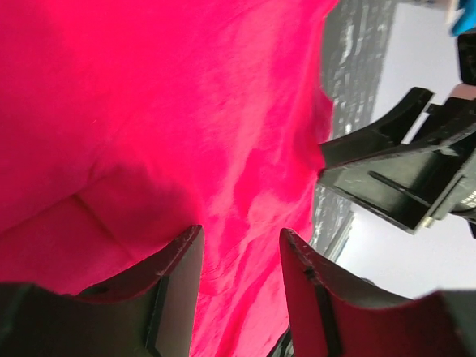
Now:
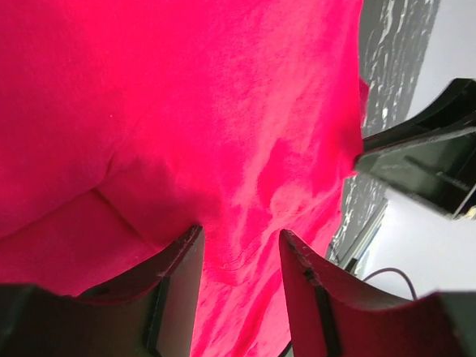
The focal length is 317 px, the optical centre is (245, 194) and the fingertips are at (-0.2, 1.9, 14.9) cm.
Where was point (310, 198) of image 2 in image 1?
[284, 208]
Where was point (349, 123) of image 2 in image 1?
[317, 137]
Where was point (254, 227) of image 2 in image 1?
[232, 237]
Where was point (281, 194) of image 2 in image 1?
[258, 203]
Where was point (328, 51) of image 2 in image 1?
[295, 68]
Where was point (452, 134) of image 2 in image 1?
[415, 151]
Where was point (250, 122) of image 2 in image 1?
[226, 132]
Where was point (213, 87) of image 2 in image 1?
[191, 97]
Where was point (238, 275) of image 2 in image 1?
[218, 284]
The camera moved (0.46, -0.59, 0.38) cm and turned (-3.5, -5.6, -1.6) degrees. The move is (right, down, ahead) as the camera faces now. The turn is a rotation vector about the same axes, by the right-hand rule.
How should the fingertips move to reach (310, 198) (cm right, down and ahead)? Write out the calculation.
Same point in image 1: (284, 208)
Lens distortion: small
With the camera's turn undone = (284, 208) rotated by (3.5, 5.6, 1.6) degrees = (316, 190)
Shift in y = 190 - 198 = -8 px, too small to triangulate
Depth by eye: about 23.1 cm
Right of the camera = (x - centre x) * depth / focal length = (310 - 245) * 23.1 / 317 = 4.7 cm
Down from the camera = (y - centre y) * depth / focal length = (198 - 194) * 23.1 / 317 = 0.3 cm
Offset = (right, down, depth) - fingertips = (4.7, 0.3, 23.1) - (-0.2, 1.9, 14.9) = (4.9, -1.6, 8.2) cm
Between the fingers? no
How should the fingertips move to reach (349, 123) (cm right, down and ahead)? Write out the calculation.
Same point in image 1: (317, 137)
Lens distortion: small
With the camera's turn undone = (317, 137) rotated by (3.5, 5.6, 1.6) degrees = (354, 117)
Shift in y = 117 - 123 = -6 px, too small to triangulate
Depth by eye: about 24.2 cm
Right of the camera = (x - centre x) * depth / focal length = (349 - 245) * 24.2 / 317 = 7.9 cm
Down from the camera = (y - centre y) * depth / focal length = (123 - 194) * 24.2 / 317 = -5.4 cm
Offset = (right, down, depth) - fingertips = (7.9, -5.4, 24.2) - (-0.2, 1.9, 14.9) = (8.1, -7.3, 9.3) cm
Between the fingers? no
